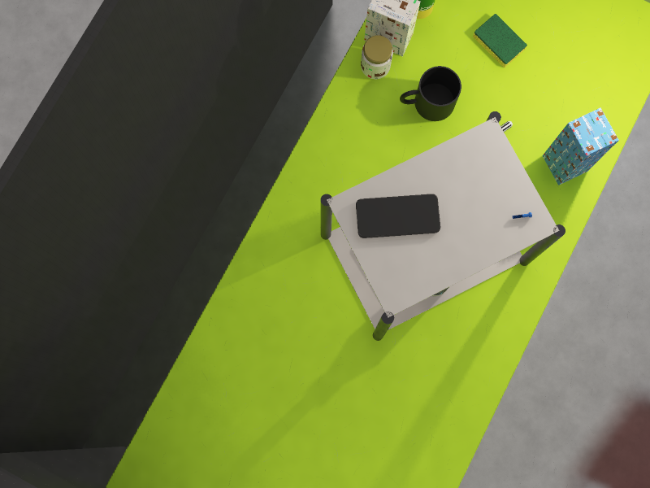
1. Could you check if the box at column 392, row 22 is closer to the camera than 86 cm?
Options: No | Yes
No
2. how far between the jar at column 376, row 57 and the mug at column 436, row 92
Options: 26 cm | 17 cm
17 cm
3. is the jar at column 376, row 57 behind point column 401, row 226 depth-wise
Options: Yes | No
Yes
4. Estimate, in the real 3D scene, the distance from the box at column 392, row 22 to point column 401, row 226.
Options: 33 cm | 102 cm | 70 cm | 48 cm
48 cm
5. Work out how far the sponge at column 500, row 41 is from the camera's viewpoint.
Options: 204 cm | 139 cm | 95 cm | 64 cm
204 cm
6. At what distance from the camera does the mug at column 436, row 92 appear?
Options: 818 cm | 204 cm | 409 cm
204 cm
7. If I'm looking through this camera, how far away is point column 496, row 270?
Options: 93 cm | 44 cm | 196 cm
196 cm
